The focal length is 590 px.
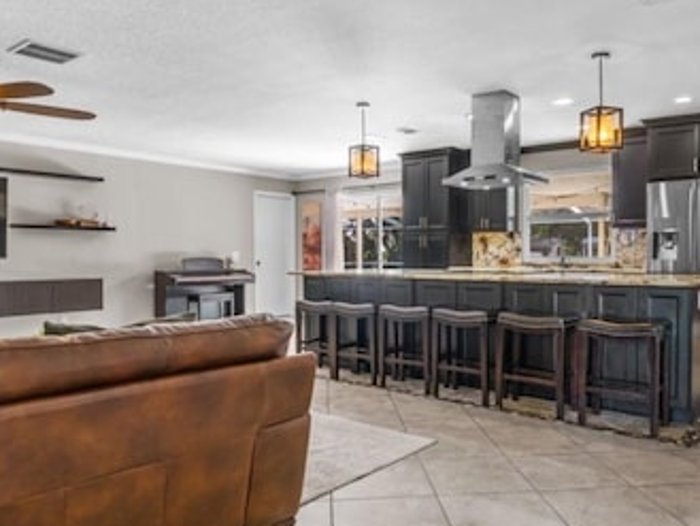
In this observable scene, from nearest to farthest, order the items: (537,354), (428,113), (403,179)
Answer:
(537,354), (428,113), (403,179)

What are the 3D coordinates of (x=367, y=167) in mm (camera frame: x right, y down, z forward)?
(168, -841, 5064)

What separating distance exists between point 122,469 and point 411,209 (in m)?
5.66

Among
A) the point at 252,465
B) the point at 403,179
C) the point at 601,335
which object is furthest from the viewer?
the point at 403,179

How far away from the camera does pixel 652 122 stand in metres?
5.53

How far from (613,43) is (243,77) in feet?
8.38

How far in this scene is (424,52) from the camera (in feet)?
12.1

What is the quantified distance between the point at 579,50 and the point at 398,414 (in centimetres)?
273

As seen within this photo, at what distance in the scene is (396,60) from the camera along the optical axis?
3859 mm

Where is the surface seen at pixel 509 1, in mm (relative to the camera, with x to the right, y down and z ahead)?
(828, -1346, 2893)

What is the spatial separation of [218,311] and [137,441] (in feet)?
19.7

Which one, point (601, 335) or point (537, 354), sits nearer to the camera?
point (601, 335)

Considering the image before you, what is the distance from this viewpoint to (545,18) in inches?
122

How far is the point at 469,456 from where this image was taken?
3.29 m

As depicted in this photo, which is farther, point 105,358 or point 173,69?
point 173,69

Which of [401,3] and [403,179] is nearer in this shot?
[401,3]

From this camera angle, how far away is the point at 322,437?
368 cm

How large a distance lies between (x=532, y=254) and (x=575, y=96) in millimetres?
2688

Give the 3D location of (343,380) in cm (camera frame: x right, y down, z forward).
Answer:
(-3, 102, 530)

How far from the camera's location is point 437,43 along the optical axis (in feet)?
11.6

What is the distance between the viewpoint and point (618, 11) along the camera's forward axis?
3.00 metres

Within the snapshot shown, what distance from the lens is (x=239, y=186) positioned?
28.8ft

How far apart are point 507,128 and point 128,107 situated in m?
3.29
